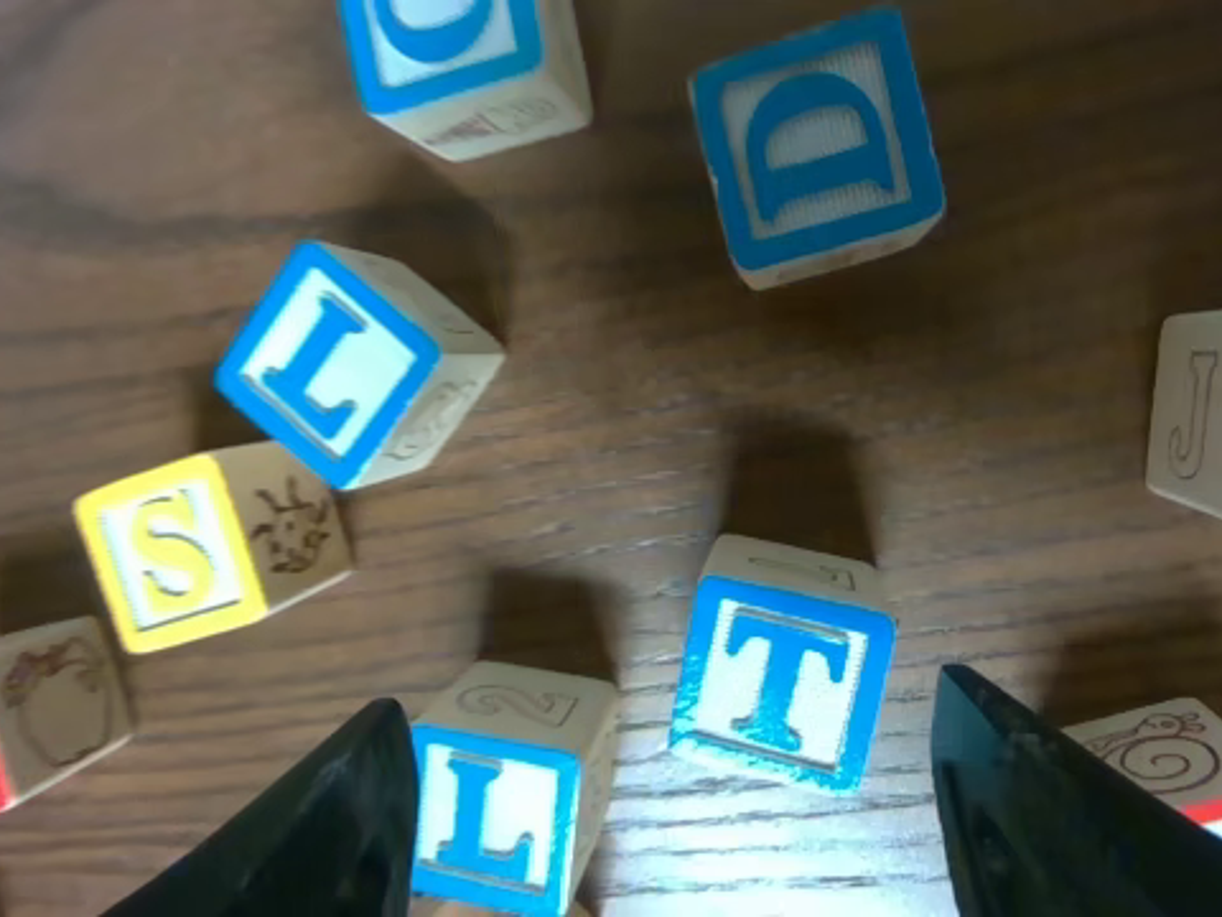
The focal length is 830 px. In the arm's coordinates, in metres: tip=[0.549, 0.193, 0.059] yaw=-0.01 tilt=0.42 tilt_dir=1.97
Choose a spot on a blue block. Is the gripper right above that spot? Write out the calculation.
Blue block: pixel (790, 650)
Where the gripper would land: (685, 671)
Gap right in the image: about 0.015 m
Gap up in the image: about 0.004 m
Image right, in the arm's axes = (cos(yaw), sin(yaw)) = (cos(-0.01), sin(-0.01)) = (1.000, -0.010)
Image up, in the arm's axes = (-sin(yaw), cos(yaw)) = (0.010, 1.000)
Move = gap right * image right + gap up * image up = 0.015 * (1.000, -0.010) + 0.004 * (0.010, 1.000) = (0.015, 0.004) m
Goal = tip + move = (0.549, 0.193) + (0.015, 0.004) = (0.564, 0.197) m
Length of the move = sqrt(0.015^2 + 0.004^2) = 0.016 m
Lined up (within 0.02 m)? 0.016 < 0.02, so yes
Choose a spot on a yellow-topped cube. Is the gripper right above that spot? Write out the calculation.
Yellow-topped cube: pixel (212, 533)
Where the gripper would land: (685, 671)
Gap right in the image: about -0.081 m
Gap up in the image: about 0.019 m
Image right, in the arm's axes = (cos(yaw), sin(yaw)) = (cos(-0.01), sin(-0.01)) = (1.000, -0.010)
Image up, in the arm's axes = (-sin(yaw), cos(yaw)) = (0.010, 1.000)
Move = gap right * image right + gap up * image up = -0.081 * (1.000, -0.010) + 0.019 * (0.010, 1.000) = (-0.081, 0.020) m
Goal = tip + move = (0.549, 0.193) + (-0.081, 0.020) = (0.468, 0.213) m
Length of the move = sqrt((-0.081)^2 + 0.020^2) = 0.083 m
Lined up (within 0.02 m)? 0.083 >= 0.02, so no
